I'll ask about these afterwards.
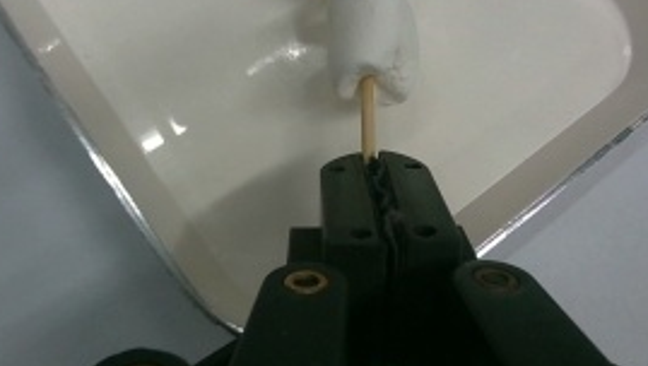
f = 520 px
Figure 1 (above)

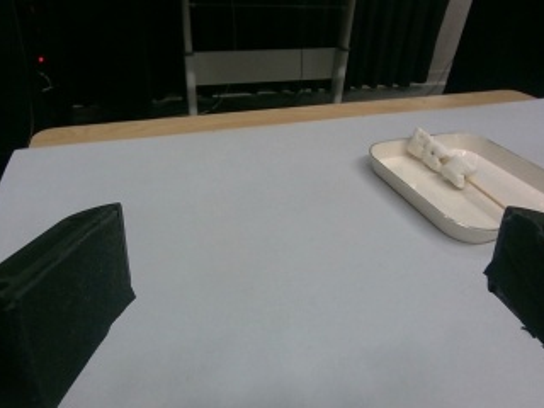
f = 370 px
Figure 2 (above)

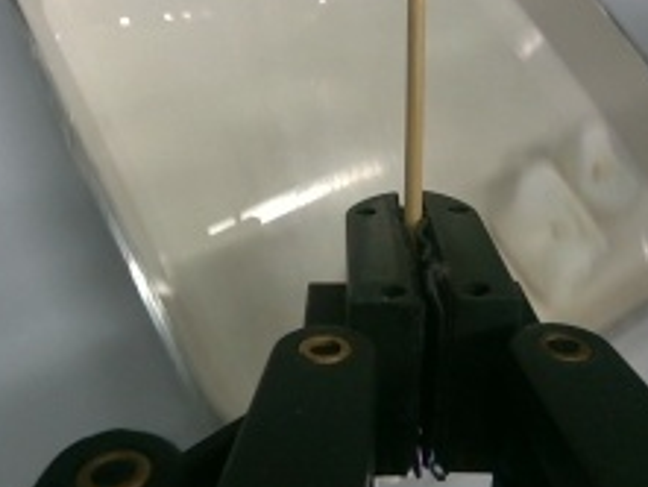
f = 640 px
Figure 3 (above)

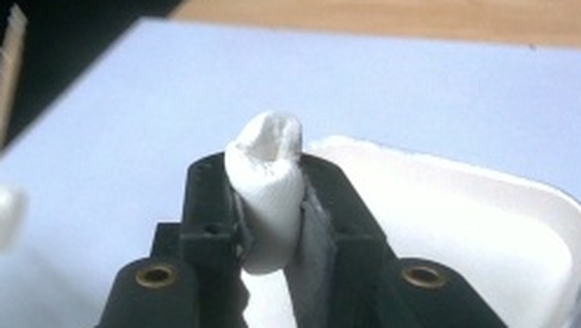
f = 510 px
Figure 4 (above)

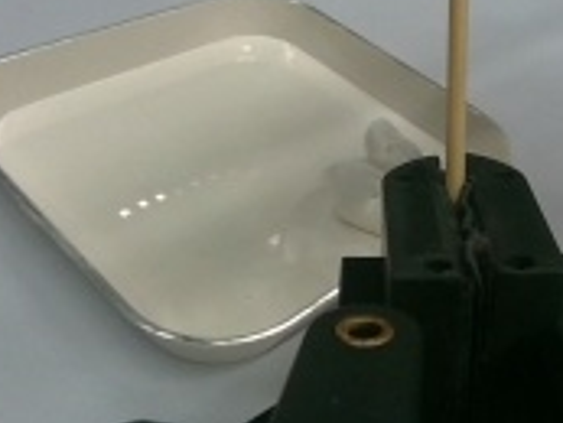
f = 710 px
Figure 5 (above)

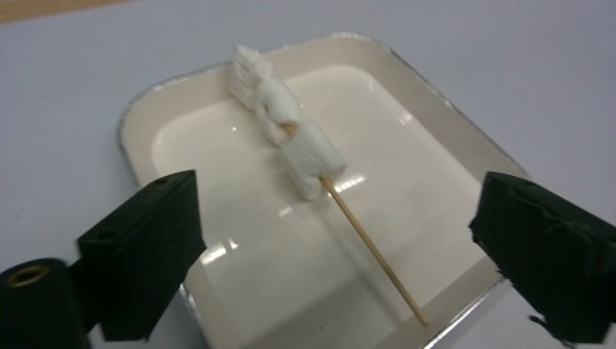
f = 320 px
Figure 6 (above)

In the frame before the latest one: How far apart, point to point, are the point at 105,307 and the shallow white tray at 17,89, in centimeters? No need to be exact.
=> 10 centimetres.
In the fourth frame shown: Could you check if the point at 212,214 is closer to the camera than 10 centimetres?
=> Yes.
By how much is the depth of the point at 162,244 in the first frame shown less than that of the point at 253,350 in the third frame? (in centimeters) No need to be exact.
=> 3 centimetres.
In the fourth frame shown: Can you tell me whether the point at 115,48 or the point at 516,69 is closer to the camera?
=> The point at 516,69.
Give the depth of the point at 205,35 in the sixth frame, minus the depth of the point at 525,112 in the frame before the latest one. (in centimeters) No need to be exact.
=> -9 centimetres.
